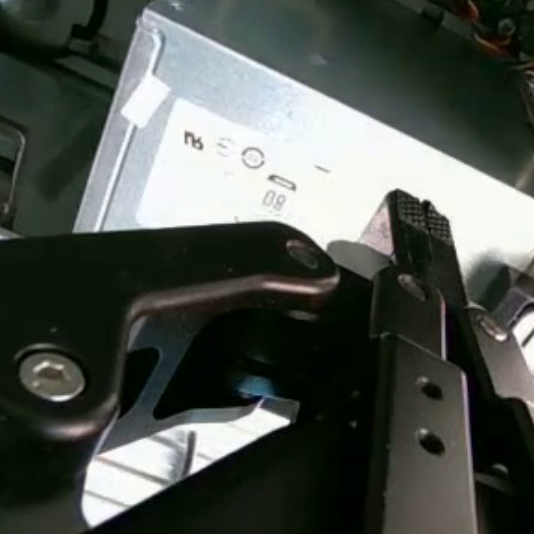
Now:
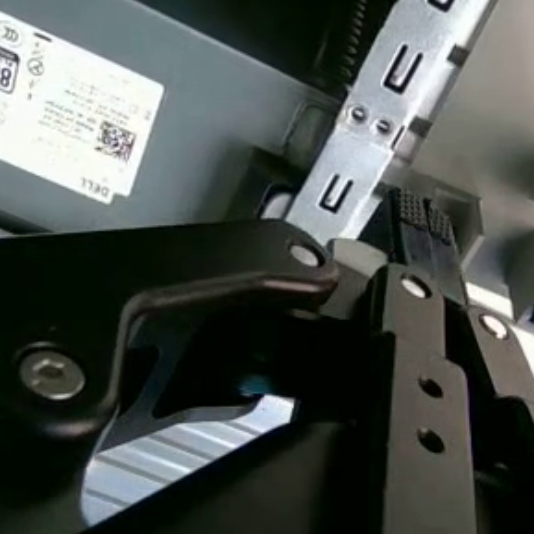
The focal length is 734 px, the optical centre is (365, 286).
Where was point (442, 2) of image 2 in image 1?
out of view
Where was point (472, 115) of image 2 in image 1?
out of view
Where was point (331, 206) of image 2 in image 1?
out of view
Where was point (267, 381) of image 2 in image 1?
on the gripper
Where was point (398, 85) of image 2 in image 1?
out of view
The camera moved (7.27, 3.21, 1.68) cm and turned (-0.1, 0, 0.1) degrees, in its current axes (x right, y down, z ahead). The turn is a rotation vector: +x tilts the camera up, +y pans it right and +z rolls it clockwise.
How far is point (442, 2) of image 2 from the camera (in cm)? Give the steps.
Match in image 1: out of view, so can't triangulate
Depth ≈ 16.6 cm
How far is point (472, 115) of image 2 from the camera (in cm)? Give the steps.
Match in image 1: out of view, so can't triangulate
Depth ≈ 35.5 cm
